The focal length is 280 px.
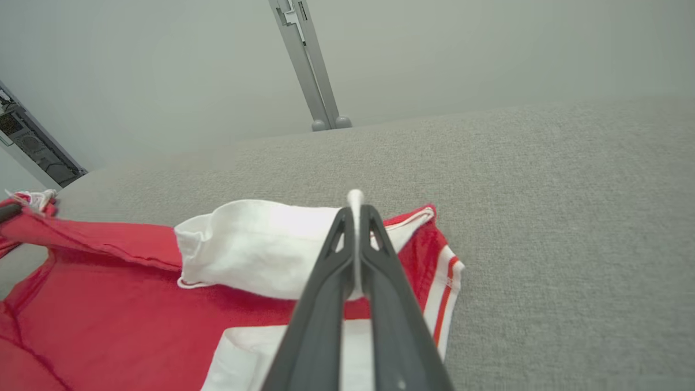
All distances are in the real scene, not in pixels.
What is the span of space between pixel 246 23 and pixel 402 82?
37.5cm

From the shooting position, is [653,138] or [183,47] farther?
[183,47]

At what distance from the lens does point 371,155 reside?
1.040 ft

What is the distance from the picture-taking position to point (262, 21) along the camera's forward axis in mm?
615

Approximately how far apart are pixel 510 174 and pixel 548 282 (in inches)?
4.09

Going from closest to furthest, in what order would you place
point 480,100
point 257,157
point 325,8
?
point 257,157, point 325,8, point 480,100

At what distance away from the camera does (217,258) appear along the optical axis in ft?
0.477

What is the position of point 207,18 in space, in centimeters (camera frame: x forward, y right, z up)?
(62.8, -31.8, 40.4)

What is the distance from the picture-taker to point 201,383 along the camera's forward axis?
0.560 ft

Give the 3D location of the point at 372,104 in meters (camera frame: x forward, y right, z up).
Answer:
(0.698, 0.063, 0.224)

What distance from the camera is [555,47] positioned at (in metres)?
0.542

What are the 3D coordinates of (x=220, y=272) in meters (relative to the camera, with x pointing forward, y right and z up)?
(0.148, -0.066, -0.040)

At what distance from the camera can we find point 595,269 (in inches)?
6.53

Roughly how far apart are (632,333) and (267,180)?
1.034 ft

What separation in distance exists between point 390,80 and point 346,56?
4.44 inches

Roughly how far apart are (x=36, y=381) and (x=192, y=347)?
0.125 meters

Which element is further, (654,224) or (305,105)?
(305,105)

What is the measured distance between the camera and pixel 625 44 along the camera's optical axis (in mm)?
514

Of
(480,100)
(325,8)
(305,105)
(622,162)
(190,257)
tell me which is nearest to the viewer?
(190,257)

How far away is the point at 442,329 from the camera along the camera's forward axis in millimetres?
159

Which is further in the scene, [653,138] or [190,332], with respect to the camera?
[653,138]

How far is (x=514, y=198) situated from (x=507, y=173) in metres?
0.032

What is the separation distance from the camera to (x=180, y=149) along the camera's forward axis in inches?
35.75
